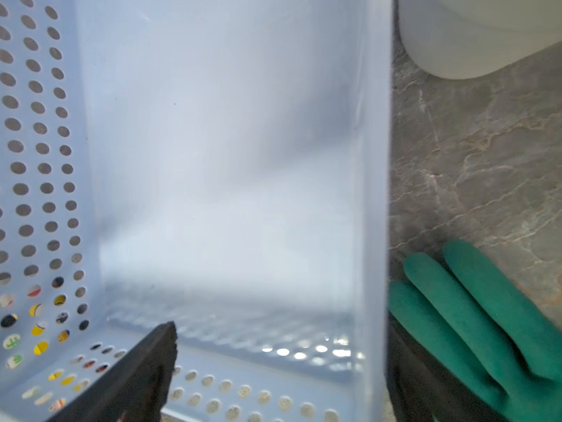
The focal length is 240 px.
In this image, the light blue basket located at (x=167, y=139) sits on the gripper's left.
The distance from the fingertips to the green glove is 10 centimeters.
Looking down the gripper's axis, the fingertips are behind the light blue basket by 12 centimeters.
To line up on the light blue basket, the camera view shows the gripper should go up.
